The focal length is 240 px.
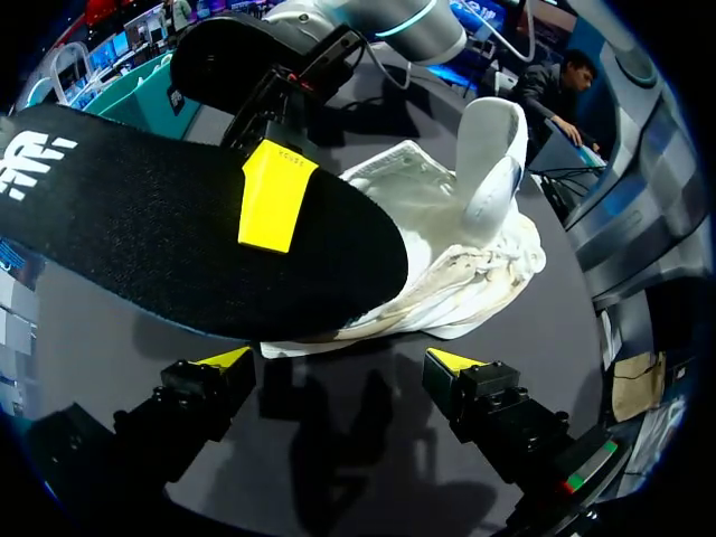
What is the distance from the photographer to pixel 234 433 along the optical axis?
5.49 inches

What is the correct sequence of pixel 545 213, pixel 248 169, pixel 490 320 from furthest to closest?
pixel 545 213, pixel 490 320, pixel 248 169

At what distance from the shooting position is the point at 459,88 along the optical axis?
182.0cm

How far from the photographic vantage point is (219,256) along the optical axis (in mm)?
70

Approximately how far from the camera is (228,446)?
0.133 meters

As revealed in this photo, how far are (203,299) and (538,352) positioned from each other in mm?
294

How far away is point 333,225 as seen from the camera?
10.8 centimetres

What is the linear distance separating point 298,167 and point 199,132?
0.355 m

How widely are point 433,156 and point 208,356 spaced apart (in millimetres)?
356

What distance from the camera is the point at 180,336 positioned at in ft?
0.546

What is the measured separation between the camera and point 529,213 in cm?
27.3

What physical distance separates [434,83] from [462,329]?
61.2 cm

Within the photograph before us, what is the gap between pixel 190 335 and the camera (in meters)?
0.168

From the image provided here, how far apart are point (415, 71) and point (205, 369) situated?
765 mm

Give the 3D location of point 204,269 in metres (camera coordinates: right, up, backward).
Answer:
(-0.047, 0.000, -0.065)

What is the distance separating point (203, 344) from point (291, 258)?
0.479 feet

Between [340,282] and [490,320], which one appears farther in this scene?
[490,320]

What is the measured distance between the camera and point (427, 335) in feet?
0.625

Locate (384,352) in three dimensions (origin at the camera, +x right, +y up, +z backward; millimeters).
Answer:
(27, -69, -182)

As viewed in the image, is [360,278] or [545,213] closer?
[360,278]

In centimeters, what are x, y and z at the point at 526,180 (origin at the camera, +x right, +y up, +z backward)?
(30.7, 15.3, -31.0)

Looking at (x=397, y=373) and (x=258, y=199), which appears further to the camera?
(x=397, y=373)

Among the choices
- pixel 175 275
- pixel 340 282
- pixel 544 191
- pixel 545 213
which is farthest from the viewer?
pixel 544 191
